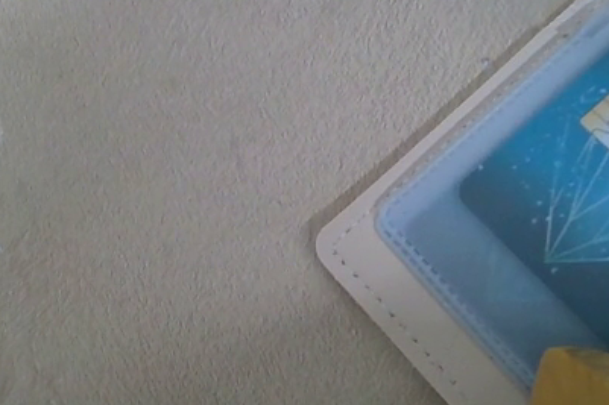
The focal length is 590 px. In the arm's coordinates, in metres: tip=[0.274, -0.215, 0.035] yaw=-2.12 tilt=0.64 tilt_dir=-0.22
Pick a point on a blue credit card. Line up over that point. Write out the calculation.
Blue credit card: pixel (602, 194)
Going straight down, the gripper lands at: (258, 359)
Offset right in the image ≈ 0.059 m
Offset up in the image ≈ 0.030 m
Image right, in the arm's axes = (cos(yaw), sin(yaw)) = (cos(-2.12), sin(-2.12)) = (-0.522, -0.853)
Image up, in the arm's axes = (-sin(yaw), cos(yaw)) = (0.853, -0.522)
Move = offset right * image right + offset up * image up = 0.059 * (-0.522, -0.853) + 0.030 * (0.853, -0.522) = (-0.005, -0.066) m
New position = tip + move = (0.274, -0.215) + (-0.005, -0.066) = (0.269, -0.281) m
Distance to move = sqrt((-0.005)^2 + (-0.066)^2) = 0.066 m
Already lined up (within 0.02 m)? 0.066 >= 0.02, so no
